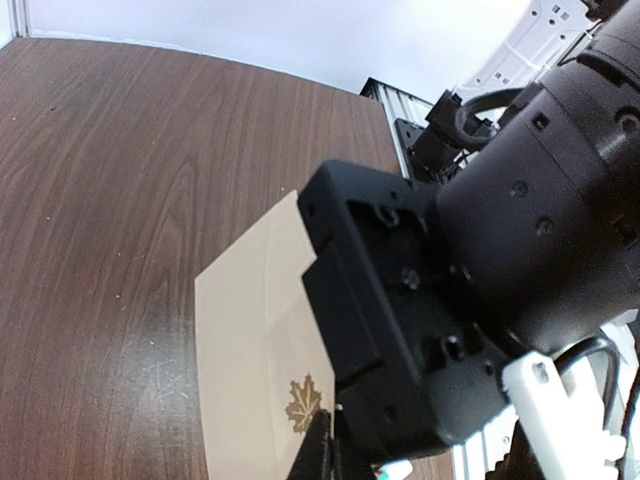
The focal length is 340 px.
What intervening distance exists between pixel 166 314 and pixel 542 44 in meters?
0.43

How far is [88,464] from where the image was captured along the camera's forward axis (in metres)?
0.17

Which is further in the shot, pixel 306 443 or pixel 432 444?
pixel 306 443

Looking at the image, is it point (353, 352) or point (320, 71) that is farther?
point (320, 71)

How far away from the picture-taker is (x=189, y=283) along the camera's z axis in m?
0.27

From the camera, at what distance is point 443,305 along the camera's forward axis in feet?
0.23

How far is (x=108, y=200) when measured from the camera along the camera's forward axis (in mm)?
278

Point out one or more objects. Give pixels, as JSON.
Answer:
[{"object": "tan envelope", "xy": [251, 341]}, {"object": "gold maple leaf", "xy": [305, 403]}]

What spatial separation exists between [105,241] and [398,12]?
0.56 m

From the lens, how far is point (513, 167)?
2.40 inches

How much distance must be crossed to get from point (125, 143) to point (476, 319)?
38.5 cm

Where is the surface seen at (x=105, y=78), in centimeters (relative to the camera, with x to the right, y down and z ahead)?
(-31.1, -23.9, 35.7)

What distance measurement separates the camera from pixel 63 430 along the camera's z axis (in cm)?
16.9

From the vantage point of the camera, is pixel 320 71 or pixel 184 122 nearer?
pixel 184 122

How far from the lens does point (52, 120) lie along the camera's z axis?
292 millimetres

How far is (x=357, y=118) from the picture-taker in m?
0.50

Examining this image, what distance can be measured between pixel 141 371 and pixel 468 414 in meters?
0.24

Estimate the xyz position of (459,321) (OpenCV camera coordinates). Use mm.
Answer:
(28, 16, 69)
